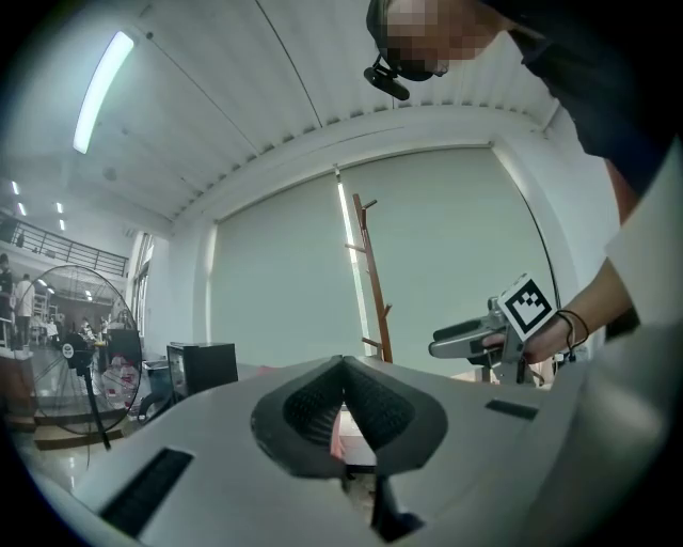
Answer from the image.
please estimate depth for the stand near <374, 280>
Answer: That's 0.66 m.
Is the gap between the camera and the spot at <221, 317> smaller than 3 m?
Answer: Yes
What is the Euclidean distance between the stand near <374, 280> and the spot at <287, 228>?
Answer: It comes to 1.21 m.
